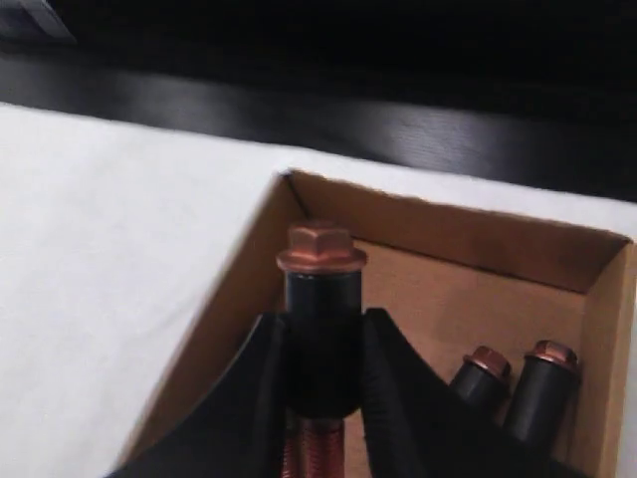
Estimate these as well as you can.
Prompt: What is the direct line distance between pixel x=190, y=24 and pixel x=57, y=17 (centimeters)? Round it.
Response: 16 cm

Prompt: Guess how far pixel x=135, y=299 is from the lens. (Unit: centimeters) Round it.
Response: 27 cm

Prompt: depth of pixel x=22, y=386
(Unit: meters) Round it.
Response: 0.25 m

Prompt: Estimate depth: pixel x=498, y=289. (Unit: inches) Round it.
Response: 10 in

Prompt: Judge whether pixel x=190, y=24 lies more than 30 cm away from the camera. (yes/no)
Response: Yes

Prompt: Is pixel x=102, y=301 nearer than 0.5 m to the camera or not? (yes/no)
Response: Yes

